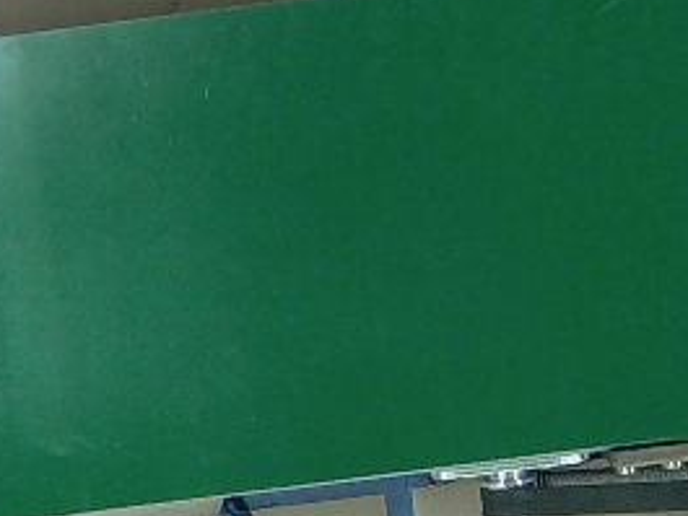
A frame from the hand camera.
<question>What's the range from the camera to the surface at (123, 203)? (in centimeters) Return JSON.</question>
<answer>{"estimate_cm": 38.0}</answer>
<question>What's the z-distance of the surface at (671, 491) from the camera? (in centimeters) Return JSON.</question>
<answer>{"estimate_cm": 37.9}</answer>
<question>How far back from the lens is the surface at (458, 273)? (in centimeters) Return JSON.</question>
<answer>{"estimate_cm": 37.3}</answer>
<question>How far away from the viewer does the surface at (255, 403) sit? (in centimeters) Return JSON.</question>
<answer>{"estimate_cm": 37.9}</answer>
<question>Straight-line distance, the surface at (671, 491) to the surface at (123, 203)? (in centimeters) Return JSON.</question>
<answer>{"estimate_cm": 19.6}</answer>
